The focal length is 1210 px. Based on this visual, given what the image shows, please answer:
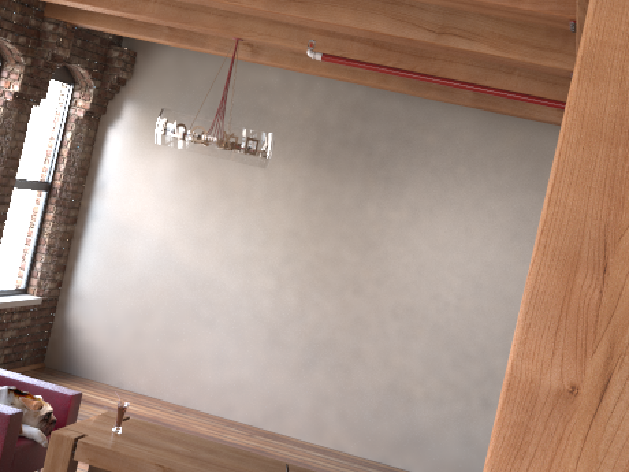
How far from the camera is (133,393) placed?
11.4 meters

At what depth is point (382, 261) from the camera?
10942mm

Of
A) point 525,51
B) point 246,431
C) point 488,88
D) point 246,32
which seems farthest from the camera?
point 246,431

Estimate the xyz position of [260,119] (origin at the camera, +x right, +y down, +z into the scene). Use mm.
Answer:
(-502, -1079, 11179)

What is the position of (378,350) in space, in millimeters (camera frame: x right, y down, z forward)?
(564, 1019, 10946)

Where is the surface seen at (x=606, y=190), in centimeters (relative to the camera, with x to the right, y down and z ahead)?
(41, -6, 170)

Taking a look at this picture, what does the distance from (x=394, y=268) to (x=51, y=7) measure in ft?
12.4

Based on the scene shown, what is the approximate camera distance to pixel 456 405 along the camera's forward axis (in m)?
10.8

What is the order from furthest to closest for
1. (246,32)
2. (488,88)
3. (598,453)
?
(246,32), (488,88), (598,453)

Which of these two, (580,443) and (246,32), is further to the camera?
(246,32)

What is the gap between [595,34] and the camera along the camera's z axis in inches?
67.0

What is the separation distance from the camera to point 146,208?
11404mm

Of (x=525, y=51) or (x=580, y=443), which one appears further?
(x=525, y=51)

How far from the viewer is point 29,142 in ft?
34.8

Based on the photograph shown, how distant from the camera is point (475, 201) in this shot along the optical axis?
10.8m

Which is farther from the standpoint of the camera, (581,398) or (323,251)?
(323,251)

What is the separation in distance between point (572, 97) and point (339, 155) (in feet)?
30.6

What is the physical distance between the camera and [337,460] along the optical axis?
1063 centimetres

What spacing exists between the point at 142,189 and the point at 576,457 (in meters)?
9.94

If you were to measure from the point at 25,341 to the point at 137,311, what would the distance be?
3.50ft

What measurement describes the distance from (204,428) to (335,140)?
2.82 metres

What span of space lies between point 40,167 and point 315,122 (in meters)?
2.54

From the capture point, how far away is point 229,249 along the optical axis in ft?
36.9
